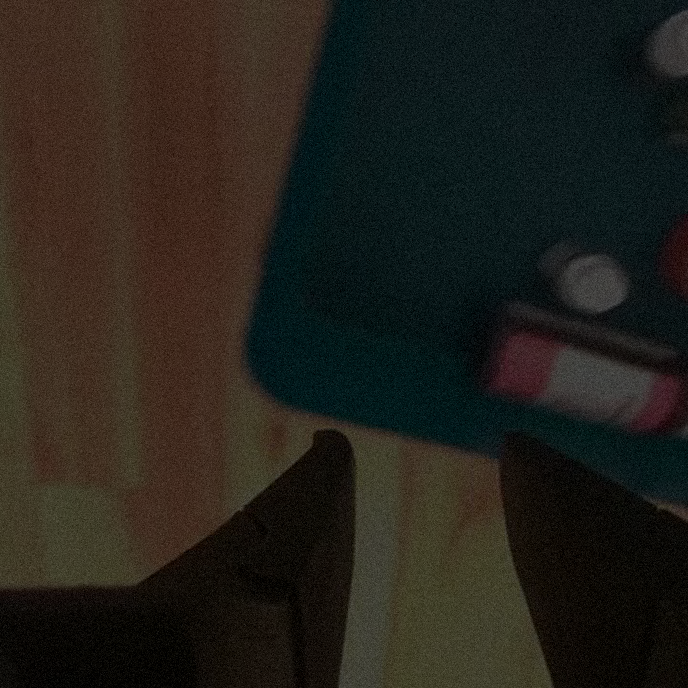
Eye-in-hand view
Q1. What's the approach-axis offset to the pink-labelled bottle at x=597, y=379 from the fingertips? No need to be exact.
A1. around 11 cm

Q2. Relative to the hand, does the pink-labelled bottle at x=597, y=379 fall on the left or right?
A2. right

